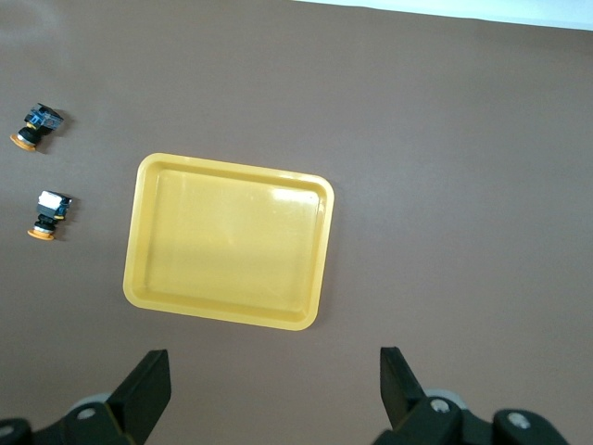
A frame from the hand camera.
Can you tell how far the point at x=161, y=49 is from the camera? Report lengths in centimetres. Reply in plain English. As far as I can tell, the point at x=161, y=49 is 62.0 cm from the camera.
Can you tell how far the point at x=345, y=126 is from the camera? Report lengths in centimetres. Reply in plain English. As far as I can tell, the point at x=345, y=126 is 62.1 cm from the camera.
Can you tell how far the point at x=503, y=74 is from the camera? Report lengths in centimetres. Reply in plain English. As far as I can tell, the point at x=503, y=74 is 61.5 cm from the camera.
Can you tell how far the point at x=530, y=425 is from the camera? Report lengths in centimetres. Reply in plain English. As far as I can tell, the point at x=530, y=425 is 9.2 cm from the camera.
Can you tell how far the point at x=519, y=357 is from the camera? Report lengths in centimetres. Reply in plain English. As far as I can tell, the point at x=519, y=357 is 62.9 cm from the camera.
